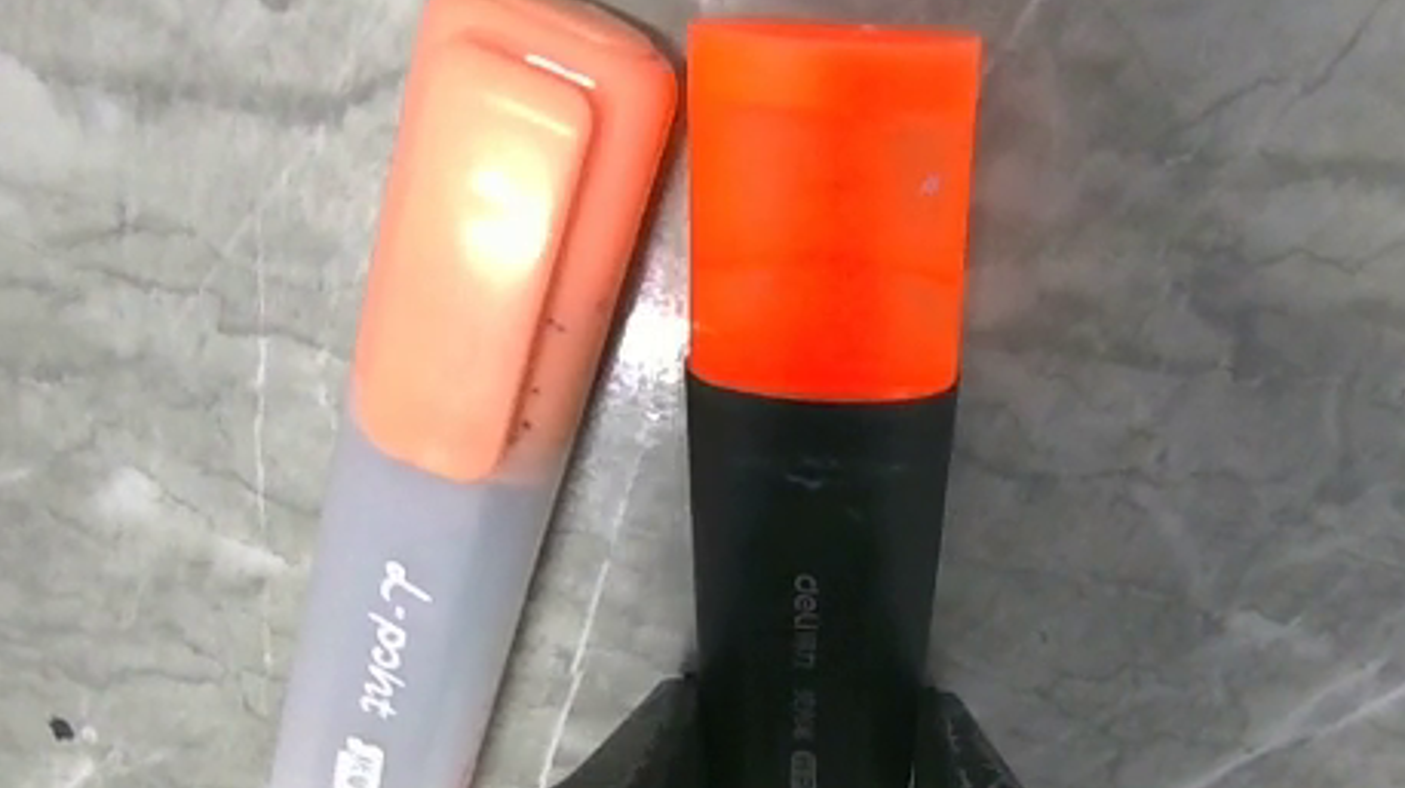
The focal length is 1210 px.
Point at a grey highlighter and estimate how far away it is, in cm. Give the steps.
Location: (424, 657)
Edges: (342, 432), (564, 478)
Span in the image = sqrt((564 - 342)^2 + (478 - 432)^2) = 227 px
True span: about 2.3 cm
Depth = focal length * true span / span in the image = 1210 * 2.3 / 227 = 12.3 cm
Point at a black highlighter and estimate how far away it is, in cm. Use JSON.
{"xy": [811, 596], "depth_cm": 12.5}
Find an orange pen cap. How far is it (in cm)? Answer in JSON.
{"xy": [829, 203], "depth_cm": 10.4}
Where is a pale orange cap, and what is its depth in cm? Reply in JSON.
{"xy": [507, 228], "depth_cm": 10.8}
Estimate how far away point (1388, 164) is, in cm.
11.8
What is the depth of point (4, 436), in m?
0.141
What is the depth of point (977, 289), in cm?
12.6
